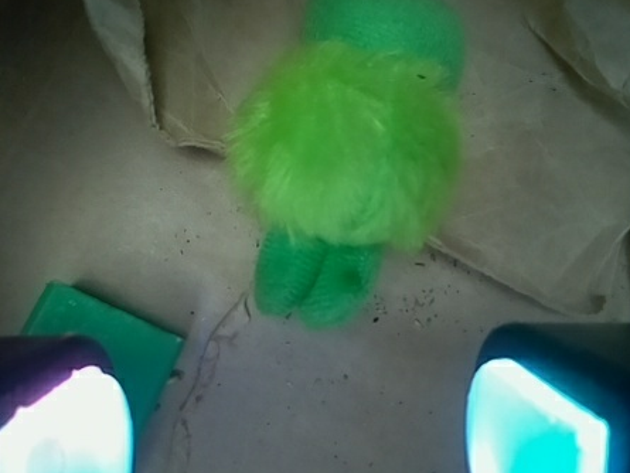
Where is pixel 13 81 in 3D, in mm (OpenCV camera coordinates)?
(-73, -37, 104)

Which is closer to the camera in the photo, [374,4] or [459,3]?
[374,4]

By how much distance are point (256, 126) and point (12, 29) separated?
0.072 meters

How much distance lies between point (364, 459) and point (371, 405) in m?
0.012

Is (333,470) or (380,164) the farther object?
(333,470)

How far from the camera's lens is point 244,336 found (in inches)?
4.37

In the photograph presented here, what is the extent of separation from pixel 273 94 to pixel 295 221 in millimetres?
24

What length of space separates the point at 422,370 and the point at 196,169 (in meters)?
0.074

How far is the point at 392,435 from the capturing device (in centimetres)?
11.3

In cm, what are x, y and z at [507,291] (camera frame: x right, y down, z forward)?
(4.9, 1.4, 12.2)

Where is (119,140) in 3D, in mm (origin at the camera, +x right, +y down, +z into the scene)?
(-48, -23, 111)

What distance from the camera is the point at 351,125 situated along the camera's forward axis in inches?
3.19

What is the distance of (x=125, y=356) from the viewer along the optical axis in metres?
0.091

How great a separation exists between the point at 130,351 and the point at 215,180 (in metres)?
0.045

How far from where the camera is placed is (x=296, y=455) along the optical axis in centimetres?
10.9

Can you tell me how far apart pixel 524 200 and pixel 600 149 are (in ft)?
0.095

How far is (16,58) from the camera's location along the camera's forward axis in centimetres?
10.4

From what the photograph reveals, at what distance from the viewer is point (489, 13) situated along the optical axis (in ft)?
0.406

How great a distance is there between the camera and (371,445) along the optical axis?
112mm

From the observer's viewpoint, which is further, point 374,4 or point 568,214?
point 568,214

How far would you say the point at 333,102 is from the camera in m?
0.082
